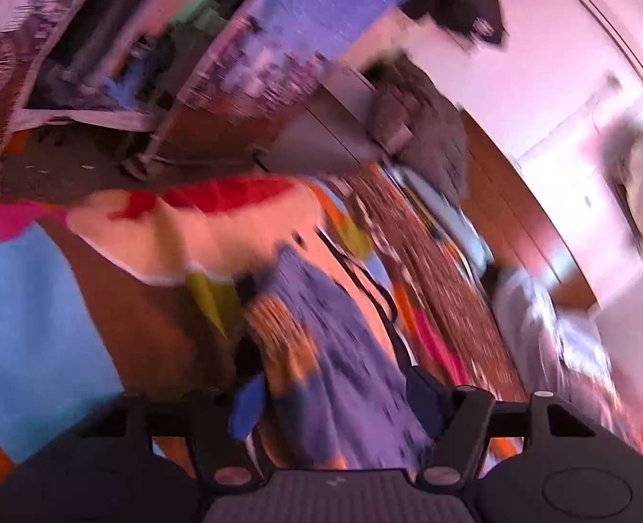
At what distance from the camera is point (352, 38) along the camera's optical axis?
1001 millimetres

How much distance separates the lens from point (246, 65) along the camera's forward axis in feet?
2.546

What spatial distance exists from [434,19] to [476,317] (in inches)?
47.81

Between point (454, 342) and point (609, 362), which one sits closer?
point (454, 342)

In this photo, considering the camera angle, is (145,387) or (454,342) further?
(454,342)

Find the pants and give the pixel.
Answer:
[333,337]

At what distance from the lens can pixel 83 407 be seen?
8.5cm

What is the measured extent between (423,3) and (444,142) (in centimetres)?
69.8

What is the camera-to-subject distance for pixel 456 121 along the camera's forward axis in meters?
1.655

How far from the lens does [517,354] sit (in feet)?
3.415

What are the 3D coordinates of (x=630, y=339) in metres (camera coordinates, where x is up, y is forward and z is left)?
(-0.397, 1.387, -1.715)

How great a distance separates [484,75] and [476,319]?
4.974 ft

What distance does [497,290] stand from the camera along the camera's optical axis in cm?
148.9

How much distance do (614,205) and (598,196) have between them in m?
0.140

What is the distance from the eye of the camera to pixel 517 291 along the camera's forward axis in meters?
1.394

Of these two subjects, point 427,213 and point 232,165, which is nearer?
point 232,165

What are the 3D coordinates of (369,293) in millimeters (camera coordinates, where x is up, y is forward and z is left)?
(-37, 417, -56)

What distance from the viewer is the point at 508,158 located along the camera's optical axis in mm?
1793
